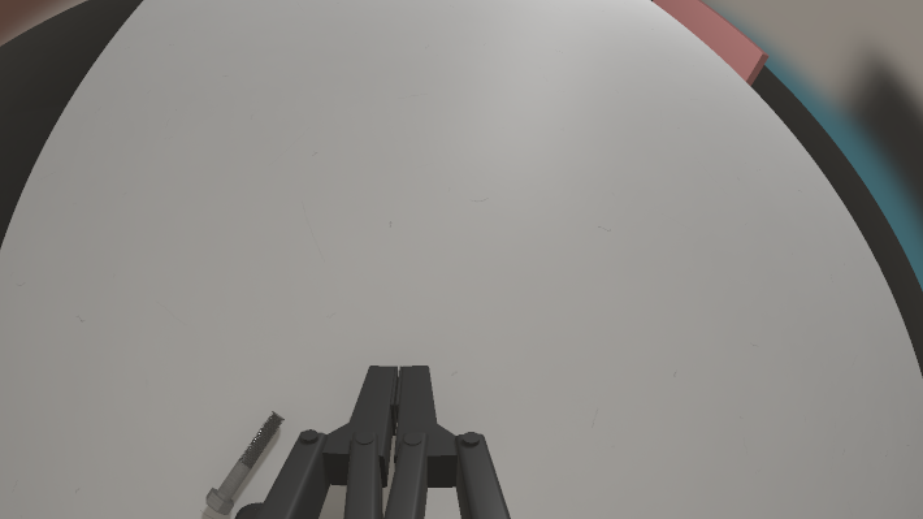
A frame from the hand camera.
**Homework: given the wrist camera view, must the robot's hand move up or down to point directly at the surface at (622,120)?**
up

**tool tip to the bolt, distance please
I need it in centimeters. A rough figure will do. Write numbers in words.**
seven centimetres

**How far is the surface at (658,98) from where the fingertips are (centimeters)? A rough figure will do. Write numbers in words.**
thirty-two centimetres

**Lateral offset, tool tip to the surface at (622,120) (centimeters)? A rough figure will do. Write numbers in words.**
sixteen centimetres right

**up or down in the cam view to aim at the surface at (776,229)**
up

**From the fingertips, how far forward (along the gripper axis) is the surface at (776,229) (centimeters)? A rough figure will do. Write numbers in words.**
nine centimetres

